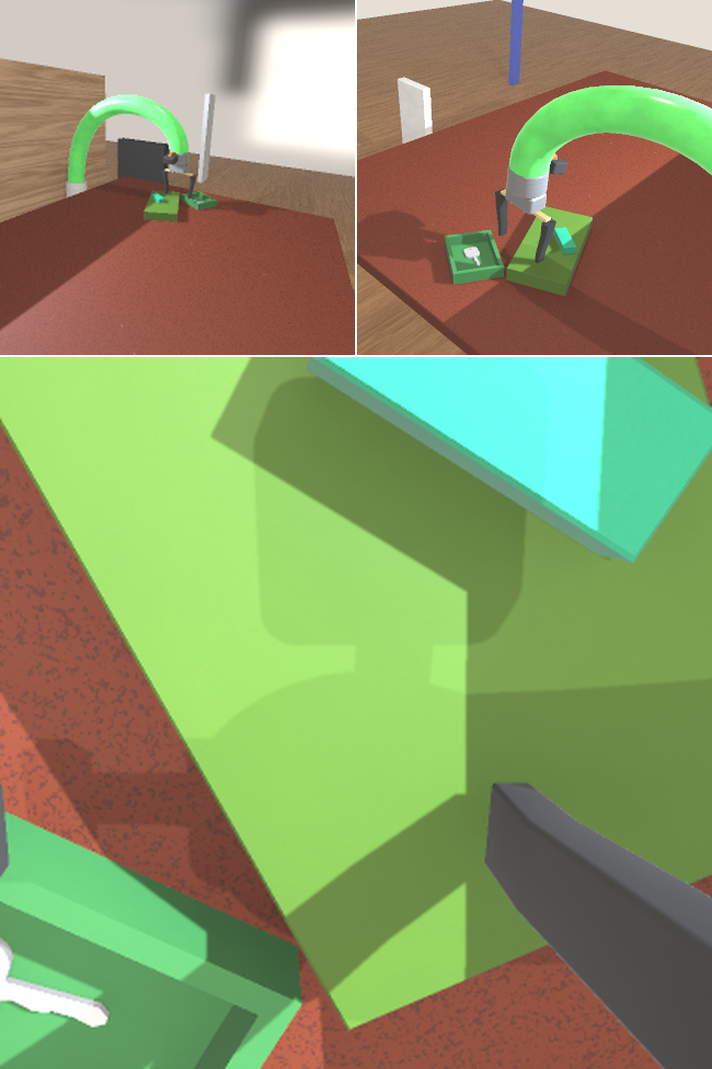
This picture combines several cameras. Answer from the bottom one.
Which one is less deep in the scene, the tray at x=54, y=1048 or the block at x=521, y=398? The block is closest.
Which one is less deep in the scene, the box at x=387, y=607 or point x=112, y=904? The box at x=387, y=607 is closest.
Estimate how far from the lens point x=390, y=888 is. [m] Close to 0.173 m.
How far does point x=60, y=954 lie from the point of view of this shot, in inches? Approximately 7.8 in.
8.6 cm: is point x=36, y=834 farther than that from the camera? yes
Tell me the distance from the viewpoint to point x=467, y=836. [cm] The camera is 17.2 cm from point x=467, y=836.
